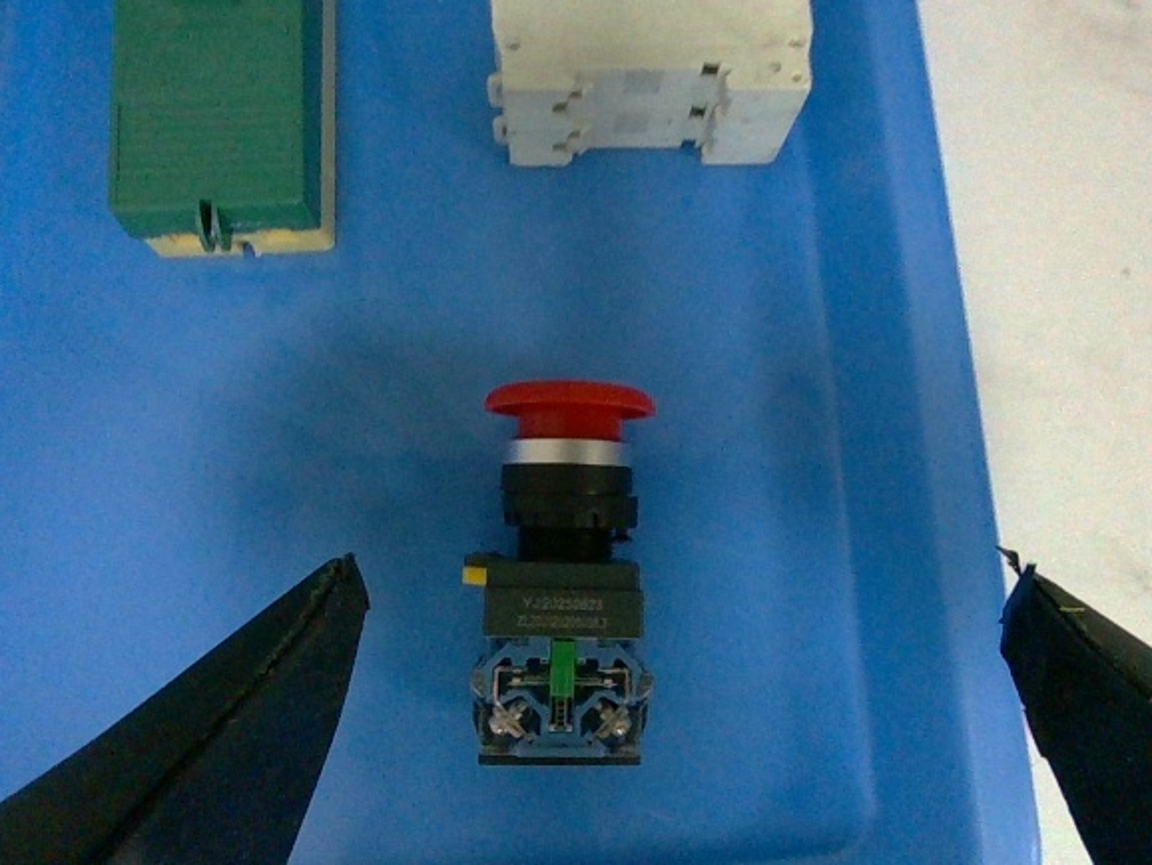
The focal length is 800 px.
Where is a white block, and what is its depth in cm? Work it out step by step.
Location: (646, 36)
Endpoints: (493, 37), (812, 37)
Apparent size = 812 − 493 = 319 px
Real size ≈ 7.3 cm
Depth = focal length × real size / apparent size = 800 × 7.3 / 319 = 18.3 cm
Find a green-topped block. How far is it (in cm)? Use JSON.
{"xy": [218, 80], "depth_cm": 17.5}
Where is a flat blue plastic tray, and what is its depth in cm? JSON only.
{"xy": [146, 469], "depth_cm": 18.6}
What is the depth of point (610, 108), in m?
0.191
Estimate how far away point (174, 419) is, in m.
0.189
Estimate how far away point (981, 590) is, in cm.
16.4
